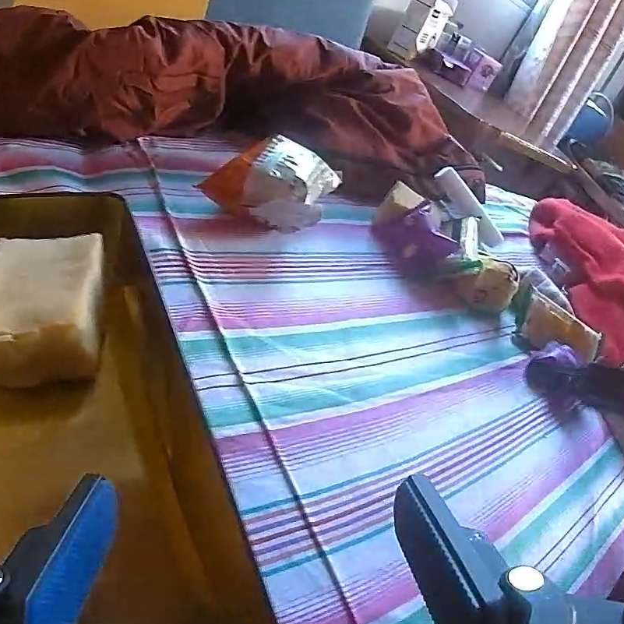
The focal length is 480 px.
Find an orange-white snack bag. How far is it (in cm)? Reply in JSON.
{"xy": [273, 178], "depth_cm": 32.2}
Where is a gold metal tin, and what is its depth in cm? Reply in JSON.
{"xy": [142, 404], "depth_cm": 23.0}
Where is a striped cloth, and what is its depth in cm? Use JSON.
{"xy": [343, 368], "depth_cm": 29.5}
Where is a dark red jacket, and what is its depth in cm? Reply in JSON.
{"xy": [149, 72], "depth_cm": 33.6}
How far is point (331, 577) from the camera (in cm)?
20.1
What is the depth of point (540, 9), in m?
1.12
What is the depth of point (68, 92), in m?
0.31
